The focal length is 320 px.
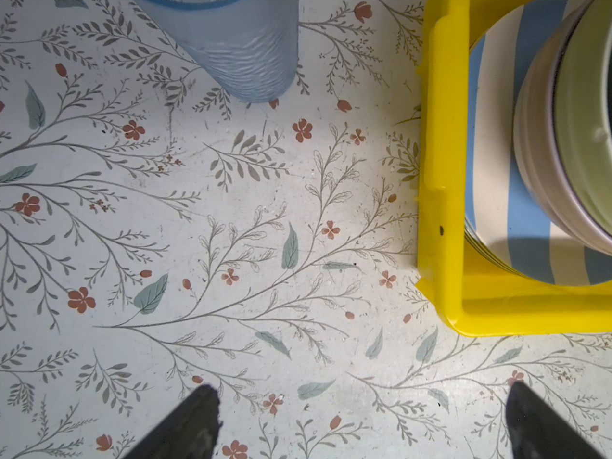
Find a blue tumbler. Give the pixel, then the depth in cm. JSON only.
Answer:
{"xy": [222, 4], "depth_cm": 12.8}

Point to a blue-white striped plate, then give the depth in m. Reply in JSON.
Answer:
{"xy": [497, 177], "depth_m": 0.218}

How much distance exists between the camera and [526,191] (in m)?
0.22

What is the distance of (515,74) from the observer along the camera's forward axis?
0.22 meters

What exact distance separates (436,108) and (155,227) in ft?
0.73

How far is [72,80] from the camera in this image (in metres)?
0.27

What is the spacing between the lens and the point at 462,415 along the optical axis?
273mm

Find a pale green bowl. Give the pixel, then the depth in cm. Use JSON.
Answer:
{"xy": [588, 127], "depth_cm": 12.4}

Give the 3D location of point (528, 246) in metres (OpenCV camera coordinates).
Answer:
(0.165, 0.012, 0.218)

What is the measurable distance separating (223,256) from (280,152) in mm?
90

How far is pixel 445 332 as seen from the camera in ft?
0.89

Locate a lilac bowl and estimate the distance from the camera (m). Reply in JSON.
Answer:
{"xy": [537, 153], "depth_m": 0.161}

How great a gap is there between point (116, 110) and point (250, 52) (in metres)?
0.15

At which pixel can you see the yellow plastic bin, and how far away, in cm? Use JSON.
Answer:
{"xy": [442, 177], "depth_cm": 16.8}

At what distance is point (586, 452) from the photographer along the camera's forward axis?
0.06 m

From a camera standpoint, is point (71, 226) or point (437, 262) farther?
point (71, 226)

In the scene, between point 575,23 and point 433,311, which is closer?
point 575,23

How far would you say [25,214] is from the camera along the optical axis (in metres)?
0.28

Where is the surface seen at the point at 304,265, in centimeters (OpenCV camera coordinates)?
(0.1, 2.7, 27.2)

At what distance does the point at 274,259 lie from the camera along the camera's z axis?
0.894 feet

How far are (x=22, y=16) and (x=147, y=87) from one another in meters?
0.10
